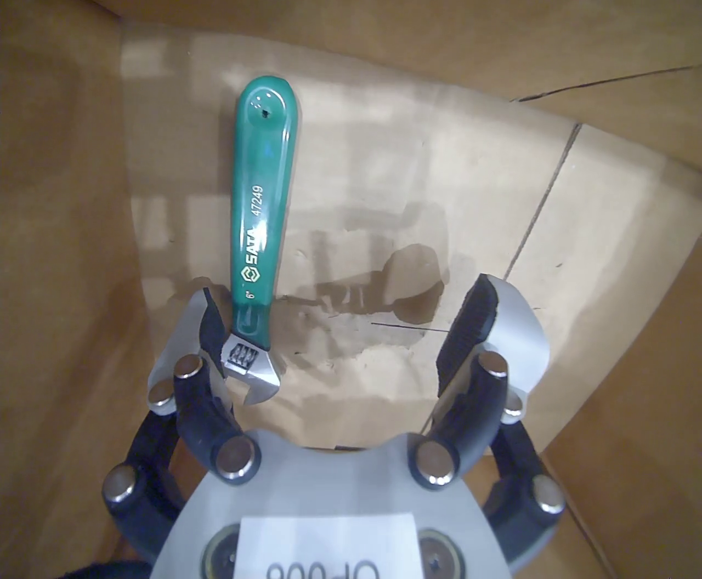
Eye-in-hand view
is the point at (x=518, y=176) nearer to camera compared to the point at (x=338, y=466)
True or false?
False.
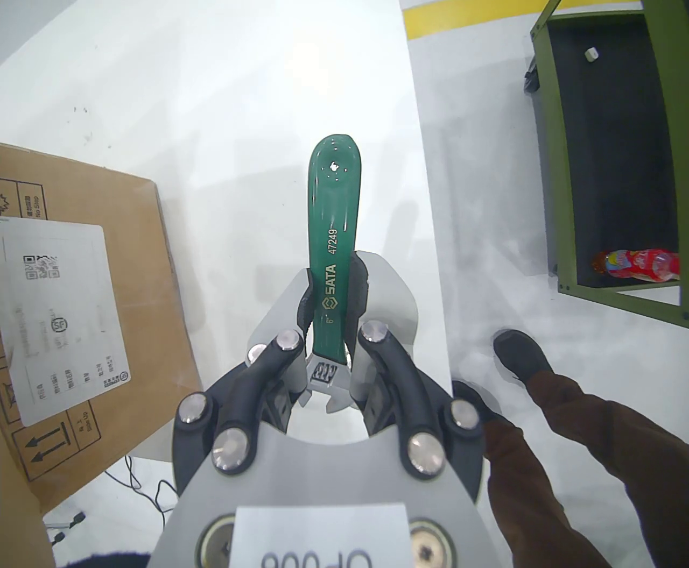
is the point at (x=408, y=172) nearer to camera compared to the point at (x=272, y=212)
True or false?
True.
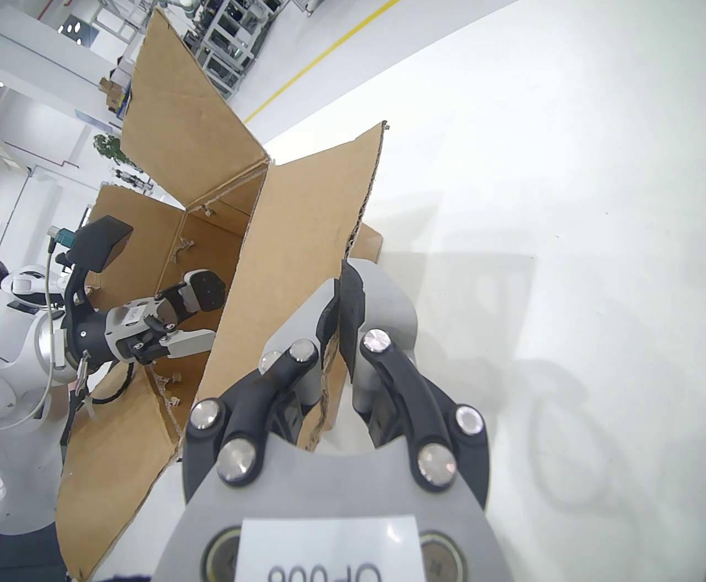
is the point at (x=154, y=31) nearer to camera compared to the point at (x=311, y=24)
True or false?
True.
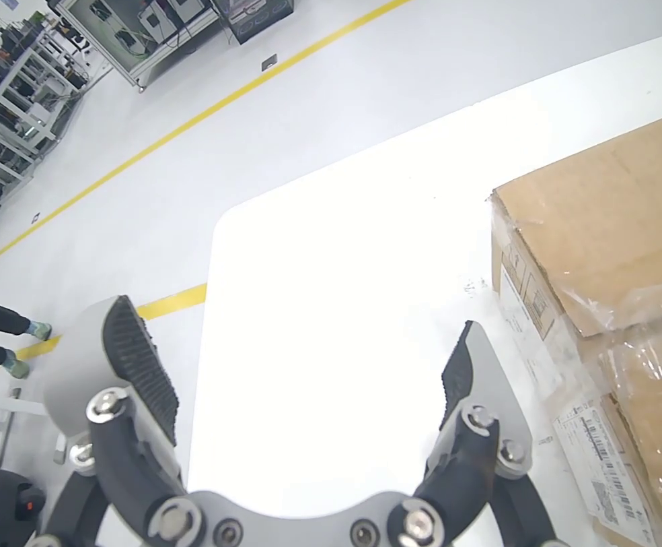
is the point at (x=346, y=287) nearer to camera compared to the point at (x=227, y=85)
True or false?
True.
